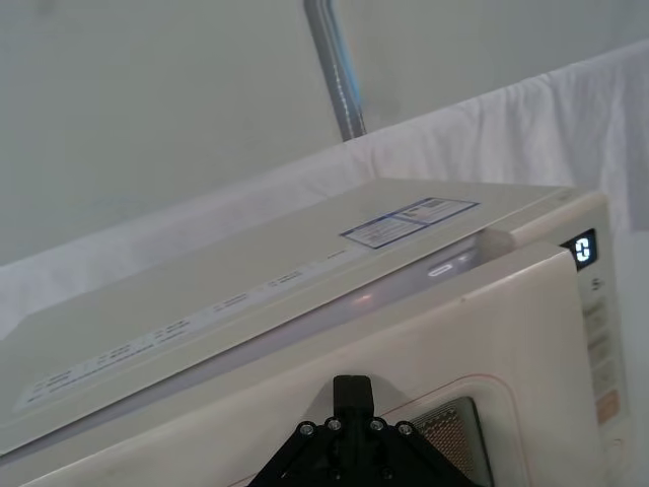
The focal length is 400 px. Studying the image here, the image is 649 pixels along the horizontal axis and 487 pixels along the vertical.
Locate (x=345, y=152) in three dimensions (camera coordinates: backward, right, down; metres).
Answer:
(-0.570, 0.025, -0.130)

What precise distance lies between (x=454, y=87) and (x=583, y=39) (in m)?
0.39

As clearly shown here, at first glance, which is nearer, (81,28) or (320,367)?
(320,367)

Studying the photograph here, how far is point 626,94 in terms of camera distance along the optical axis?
735mm

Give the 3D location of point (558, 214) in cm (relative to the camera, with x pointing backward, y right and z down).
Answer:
(-24.9, 14.4, -1.9)

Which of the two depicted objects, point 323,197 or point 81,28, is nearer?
point 323,197

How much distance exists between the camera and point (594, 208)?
0.843 feet

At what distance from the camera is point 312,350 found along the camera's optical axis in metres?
0.18

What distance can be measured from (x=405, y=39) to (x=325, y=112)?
238 mm

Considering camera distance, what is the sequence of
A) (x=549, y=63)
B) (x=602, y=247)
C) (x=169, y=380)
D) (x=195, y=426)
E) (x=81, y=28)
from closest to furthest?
(x=195, y=426) < (x=169, y=380) < (x=602, y=247) < (x=81, y=28) < (x=549, y=63)

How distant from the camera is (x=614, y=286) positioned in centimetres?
27.6

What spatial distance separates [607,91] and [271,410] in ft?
2.75

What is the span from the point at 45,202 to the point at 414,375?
0.73 meters

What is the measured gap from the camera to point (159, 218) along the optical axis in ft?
1.64

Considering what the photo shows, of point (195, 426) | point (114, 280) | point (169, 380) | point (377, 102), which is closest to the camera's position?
point (195, 426)

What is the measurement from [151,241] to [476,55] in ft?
2.65

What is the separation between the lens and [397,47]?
32.86 inches

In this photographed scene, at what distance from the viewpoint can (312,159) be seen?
22.08 inches

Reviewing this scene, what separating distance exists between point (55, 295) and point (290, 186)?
0.31 m

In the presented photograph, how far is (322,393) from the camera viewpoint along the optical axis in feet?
0.57

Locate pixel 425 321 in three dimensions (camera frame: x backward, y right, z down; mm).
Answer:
(-179, 43, 34)

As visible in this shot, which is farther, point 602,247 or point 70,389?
point 602,247

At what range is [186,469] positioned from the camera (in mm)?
165
